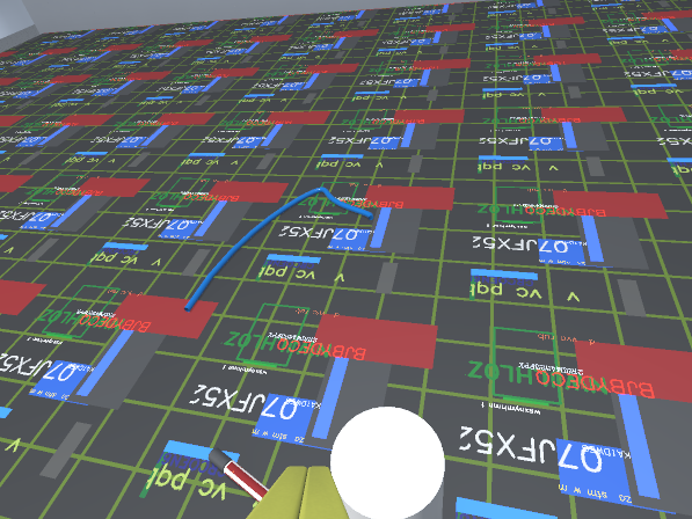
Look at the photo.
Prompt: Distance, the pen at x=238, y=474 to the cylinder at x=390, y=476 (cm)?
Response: Approx. 9.3 centimeters

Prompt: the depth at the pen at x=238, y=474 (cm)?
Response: Approx. 21.9 centimeters

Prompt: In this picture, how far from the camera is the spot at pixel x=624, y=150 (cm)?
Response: Approx. 39.6 centimeters

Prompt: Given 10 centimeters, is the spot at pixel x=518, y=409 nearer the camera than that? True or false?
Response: False

